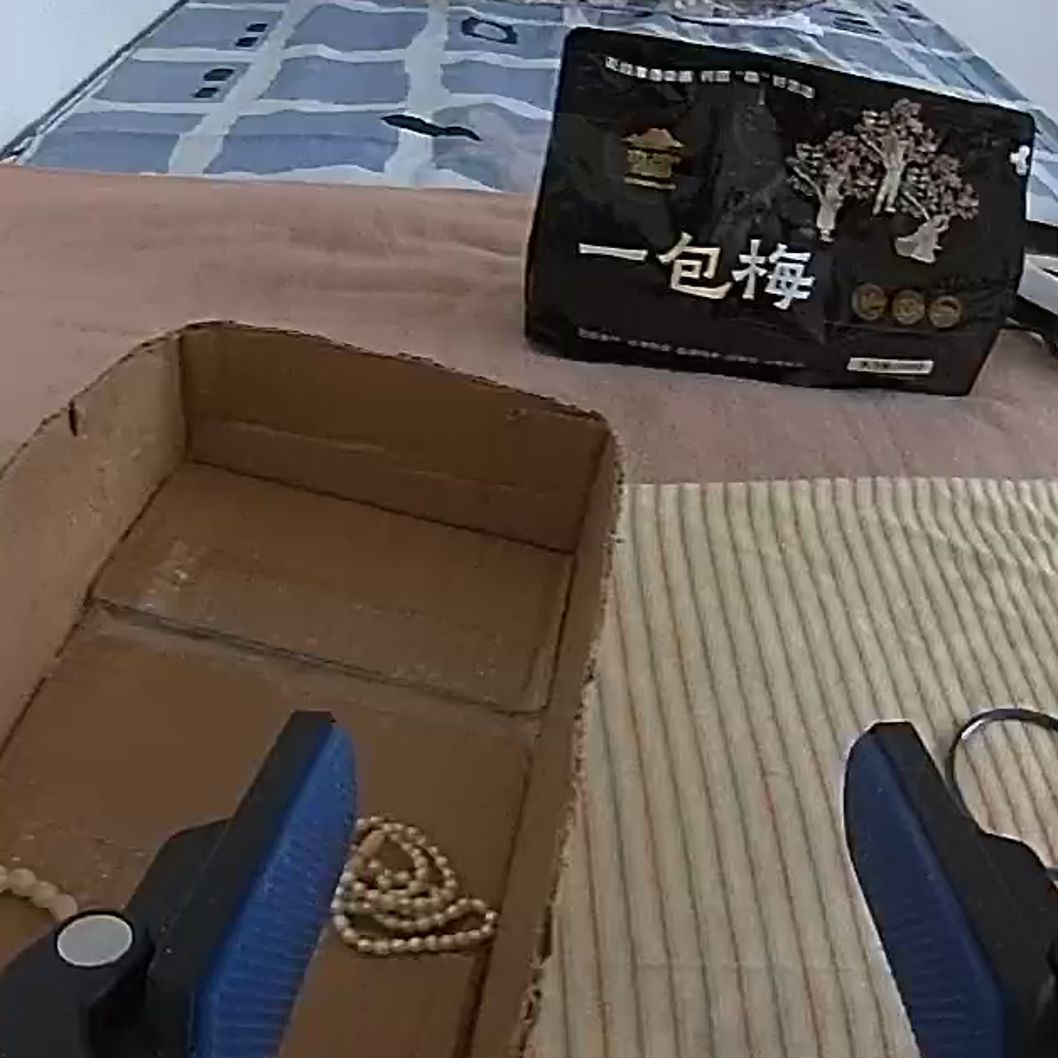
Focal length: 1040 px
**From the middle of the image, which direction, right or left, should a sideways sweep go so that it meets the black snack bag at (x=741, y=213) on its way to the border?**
right

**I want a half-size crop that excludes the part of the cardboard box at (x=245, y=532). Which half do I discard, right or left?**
left

